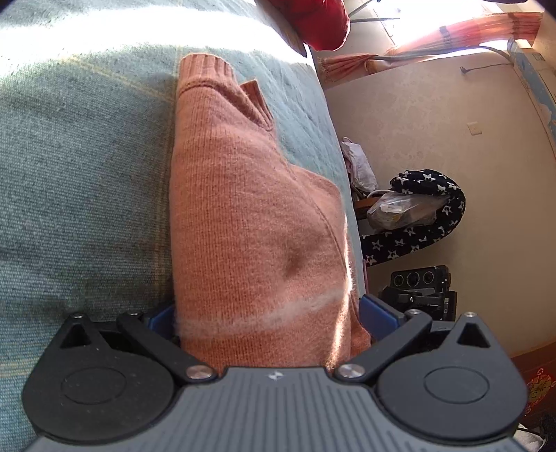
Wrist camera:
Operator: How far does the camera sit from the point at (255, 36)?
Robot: 315 mm
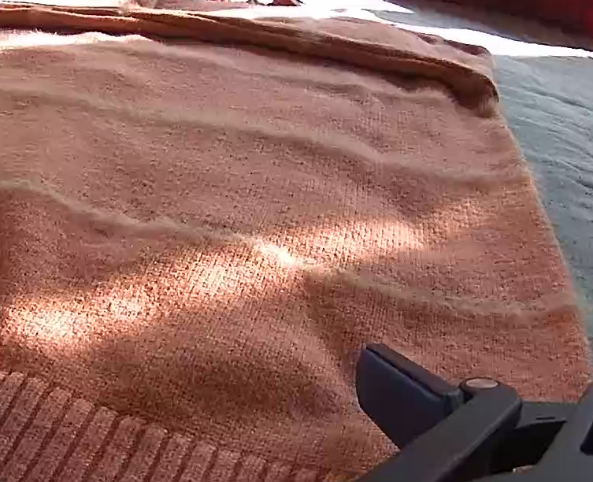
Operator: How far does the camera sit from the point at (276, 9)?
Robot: 462 mm
